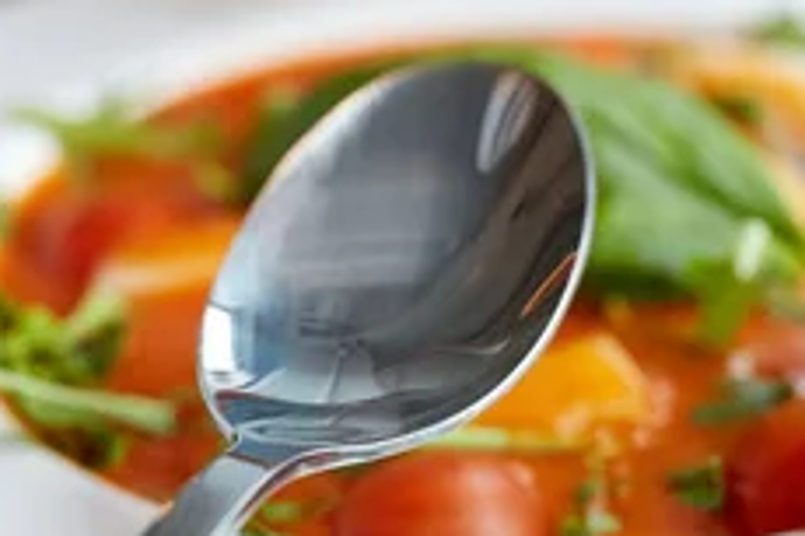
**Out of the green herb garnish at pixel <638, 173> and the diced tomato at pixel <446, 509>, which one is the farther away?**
the green herb garnish

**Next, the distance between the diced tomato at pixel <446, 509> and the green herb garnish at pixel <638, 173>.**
~7.8 cm

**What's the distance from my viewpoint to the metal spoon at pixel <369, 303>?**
~38.9 cm

